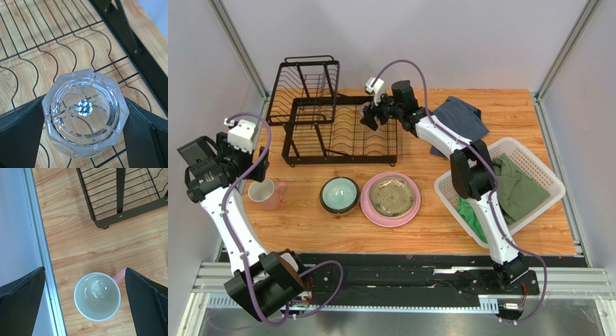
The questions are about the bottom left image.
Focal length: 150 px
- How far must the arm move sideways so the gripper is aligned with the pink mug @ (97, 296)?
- right: 2.7 centimeters
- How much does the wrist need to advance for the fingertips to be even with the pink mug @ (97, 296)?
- about 6.7 centimeters
